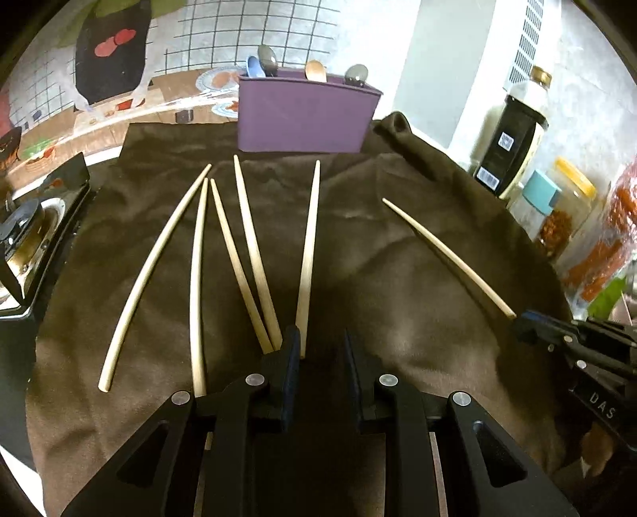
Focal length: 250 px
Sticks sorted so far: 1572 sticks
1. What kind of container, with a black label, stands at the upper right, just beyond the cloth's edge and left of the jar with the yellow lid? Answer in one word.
Bottle
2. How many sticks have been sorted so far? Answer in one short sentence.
So far, 1572 sticks have been sorted.
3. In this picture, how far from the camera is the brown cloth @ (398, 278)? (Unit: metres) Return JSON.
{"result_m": 0.183}
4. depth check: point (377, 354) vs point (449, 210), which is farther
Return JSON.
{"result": "point (449, 210)"}
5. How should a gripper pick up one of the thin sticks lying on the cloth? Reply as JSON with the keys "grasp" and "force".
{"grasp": "close the jaws across the stick near its middle", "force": "gentle"}
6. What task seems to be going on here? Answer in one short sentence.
Robot grippers seem to be picking up chopsticks scattered on a dark cloth.
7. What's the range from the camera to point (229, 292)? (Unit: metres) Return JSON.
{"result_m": 0.149}
